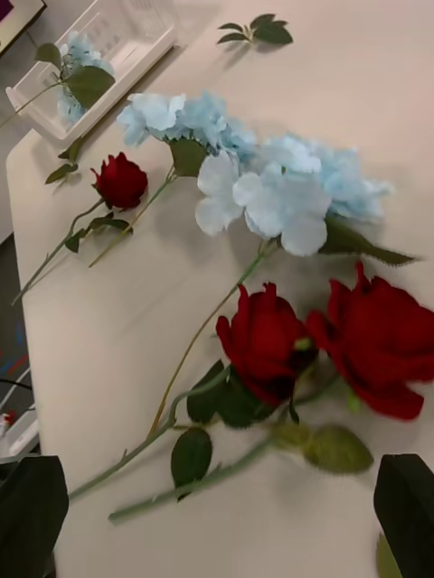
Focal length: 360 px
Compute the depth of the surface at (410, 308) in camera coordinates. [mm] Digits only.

213

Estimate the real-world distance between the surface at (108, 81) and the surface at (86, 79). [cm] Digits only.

5

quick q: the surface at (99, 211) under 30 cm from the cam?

no

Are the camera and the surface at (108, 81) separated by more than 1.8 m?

no

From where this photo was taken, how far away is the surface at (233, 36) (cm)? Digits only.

61

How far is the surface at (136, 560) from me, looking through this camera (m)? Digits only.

0.28

